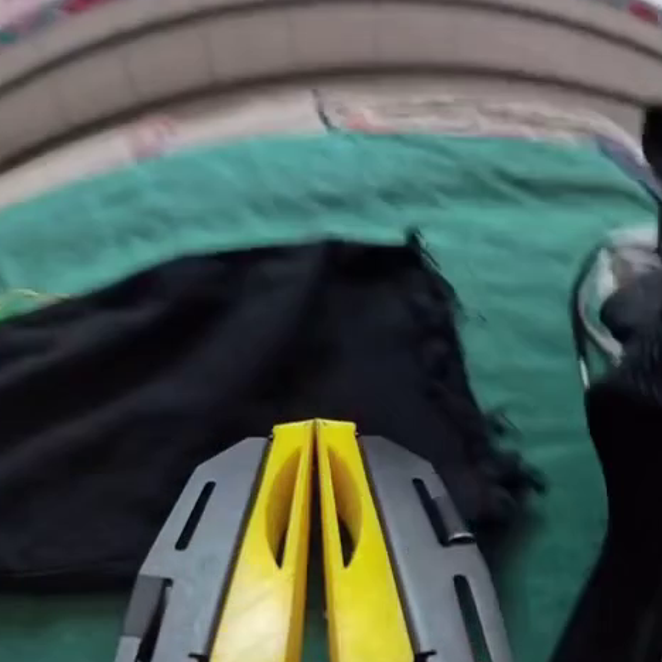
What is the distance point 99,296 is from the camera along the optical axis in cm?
78.0

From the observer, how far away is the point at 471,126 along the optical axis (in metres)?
1.316

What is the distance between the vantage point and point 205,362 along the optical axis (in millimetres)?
623

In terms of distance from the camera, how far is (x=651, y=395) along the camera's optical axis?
293 mm

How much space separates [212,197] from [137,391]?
585mm

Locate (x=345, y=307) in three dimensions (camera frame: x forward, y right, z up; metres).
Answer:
(0.698, 0.026, 0.041)

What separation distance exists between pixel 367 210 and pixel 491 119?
881 millimetres

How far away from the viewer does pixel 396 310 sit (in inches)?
27.14

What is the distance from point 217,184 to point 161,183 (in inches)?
7.20

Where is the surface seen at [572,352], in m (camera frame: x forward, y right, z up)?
(0.650, 0.432, -0.017)

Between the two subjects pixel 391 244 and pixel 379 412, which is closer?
pixel 379 412

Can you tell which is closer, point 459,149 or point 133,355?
point 133,355

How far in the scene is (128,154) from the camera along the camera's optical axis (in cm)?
138.5

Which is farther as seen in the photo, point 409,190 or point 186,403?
point 409,190

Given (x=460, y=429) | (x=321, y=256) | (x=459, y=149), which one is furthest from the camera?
(x=459, y=149)

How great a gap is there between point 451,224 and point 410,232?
0.113 meters

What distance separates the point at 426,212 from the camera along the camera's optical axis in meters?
0.918

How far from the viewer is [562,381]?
610 mm

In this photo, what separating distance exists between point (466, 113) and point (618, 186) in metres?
0.631

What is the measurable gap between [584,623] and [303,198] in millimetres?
977

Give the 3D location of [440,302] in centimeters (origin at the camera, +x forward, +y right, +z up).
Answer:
(70.2, 19.2, 5.6)

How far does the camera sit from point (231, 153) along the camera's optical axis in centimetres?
112.9

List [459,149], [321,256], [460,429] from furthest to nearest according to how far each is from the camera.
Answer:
[459,149], [321,256], [460,429]
